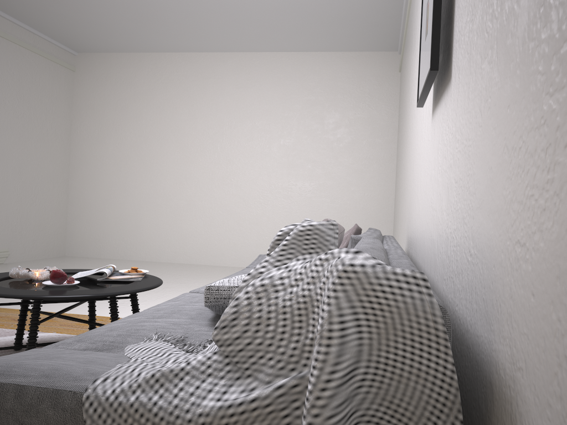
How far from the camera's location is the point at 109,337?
1454 millimetres

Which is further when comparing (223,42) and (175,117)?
(175,117)

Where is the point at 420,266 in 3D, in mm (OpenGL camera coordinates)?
(579, -264, -2420)

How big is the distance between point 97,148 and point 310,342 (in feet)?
25.1

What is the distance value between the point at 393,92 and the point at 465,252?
6.12 meters

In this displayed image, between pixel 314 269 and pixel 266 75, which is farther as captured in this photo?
pixel 266 75

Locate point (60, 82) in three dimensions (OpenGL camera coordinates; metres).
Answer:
(-3.68, 1.97, -7.43)

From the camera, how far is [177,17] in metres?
6.12

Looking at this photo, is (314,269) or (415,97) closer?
(314,269)

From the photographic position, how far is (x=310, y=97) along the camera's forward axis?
282 inches

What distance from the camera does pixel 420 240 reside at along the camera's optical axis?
2.49 m

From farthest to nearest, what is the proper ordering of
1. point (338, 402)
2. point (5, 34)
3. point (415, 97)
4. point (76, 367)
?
point (5, 34)
point (415, 97)
point (76, 367)
point (338, 402)

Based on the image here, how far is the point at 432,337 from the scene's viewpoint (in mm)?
835

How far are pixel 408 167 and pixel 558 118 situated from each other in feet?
10.7

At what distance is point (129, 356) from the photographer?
4.04 feet

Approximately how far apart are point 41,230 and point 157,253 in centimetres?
167

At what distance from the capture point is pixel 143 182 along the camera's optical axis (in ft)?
24.8

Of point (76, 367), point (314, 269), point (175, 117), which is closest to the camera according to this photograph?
point (314, 269)

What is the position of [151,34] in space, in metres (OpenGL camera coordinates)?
(-2.08, 2.46, -6.74)

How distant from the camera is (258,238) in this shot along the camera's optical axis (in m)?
7.28

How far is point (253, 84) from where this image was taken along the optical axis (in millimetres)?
7307

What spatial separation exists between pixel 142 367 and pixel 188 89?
22.8ft

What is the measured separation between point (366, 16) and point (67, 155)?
502 cm
